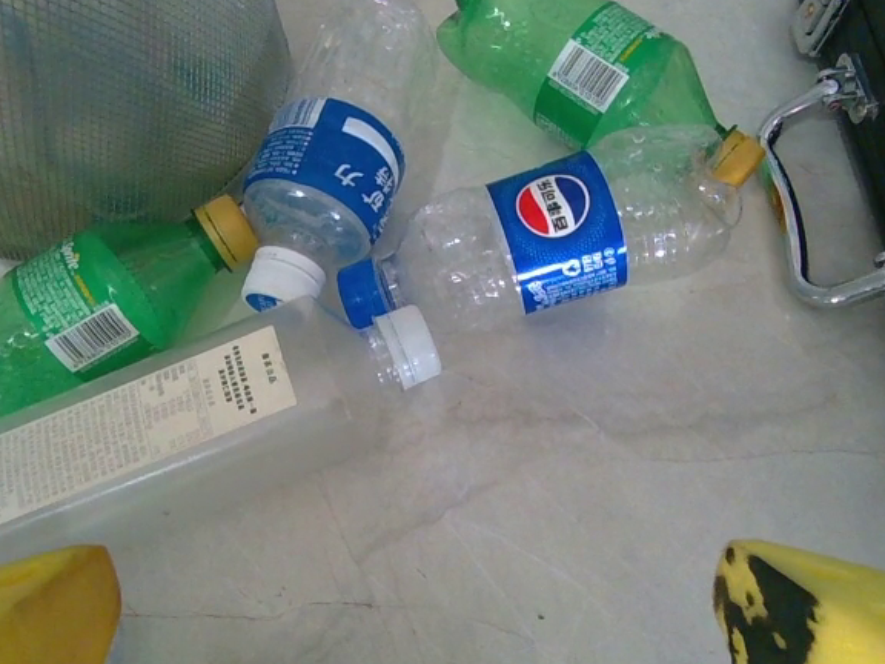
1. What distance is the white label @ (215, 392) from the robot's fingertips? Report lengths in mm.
138 mm
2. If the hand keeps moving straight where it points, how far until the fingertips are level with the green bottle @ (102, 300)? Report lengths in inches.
6.1 in
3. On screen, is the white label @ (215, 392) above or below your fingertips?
above
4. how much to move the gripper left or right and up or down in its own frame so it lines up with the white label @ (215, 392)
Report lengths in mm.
left by 68 mm, down by 35 mm
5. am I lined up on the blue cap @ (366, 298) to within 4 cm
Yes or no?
yes
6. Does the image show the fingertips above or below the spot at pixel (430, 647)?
above
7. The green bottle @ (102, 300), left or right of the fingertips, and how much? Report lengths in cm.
left by 12.2 cm
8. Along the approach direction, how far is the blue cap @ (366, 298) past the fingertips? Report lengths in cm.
16.3 cm
